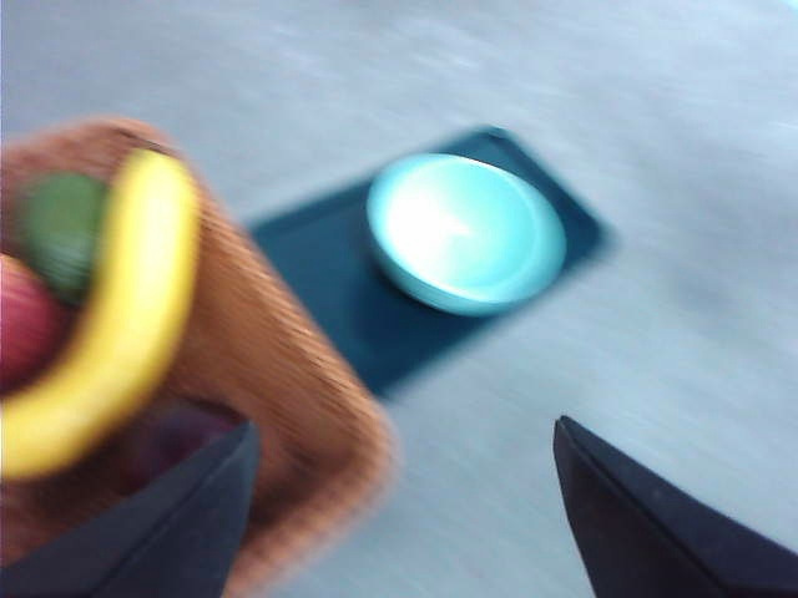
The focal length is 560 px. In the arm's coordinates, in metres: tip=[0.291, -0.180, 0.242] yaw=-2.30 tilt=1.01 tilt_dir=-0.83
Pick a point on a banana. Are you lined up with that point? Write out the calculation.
Banana: at (119, 313)
Where the gripper would land, going straight down: below the picture
Offset right in the picture ≈ -0.130 m
Offset up in the picture ≈ 0.123 m
Picture right, in the arm's axes = (cos(yaw), sin(yaw)) = (cos(-2.30), sin(-2.30)) = (-0.666, -0.746)
Picture up, in the arm's axes = (-sin(yaw), cos(yaw)) = (0.746, -0.666)
Move = offset right × picture right + offset up × picture up = -0.130 × (-0.666, -0.746) + 0.123 × (0.746, -0.666) = (0.178, 0.015) m
Goal = tip + move = (0.291, -0.180) + (0.178, 0.015) = (0.469, -0.165) m
Distance to move = √(0.178² + 0.015²) = 0.179 m
Lined up (within 0.02 m)? 0.179 ≥ 0.02, so no
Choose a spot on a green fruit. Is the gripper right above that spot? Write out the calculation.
Green fruit: at (62, 229)
Where the gripper would land, going straight down: below the picture
Offset right in the picture ≈ -0.169 m
Offset up in the picture ≈ 0.168 m
Picture right, in the arm's axes = (cos(yaw), sin(yaw)) = (cos(-2.30), sin(-2.30)) = (-0.666, -0.746)
Picture up, in the arm's axes = (-sin(yaw), cos(yaw)) = (0.746, -0.666)
Move = offset right × picture right + offset up × picture up = -0.169 × (-0.666, -0.746) + 0.168 × (0.746, -0.666) = (0.238, 0.014) m
Goal = tip + move = (0.291, -0.180) + (0.238, 0.014) = (0.529, -0.166) m
Distance to move = √(0.238² + 0.014²) = 0.238 m
Lined up (within 0.02 m)? 0.238 ≥ 0.02, so no
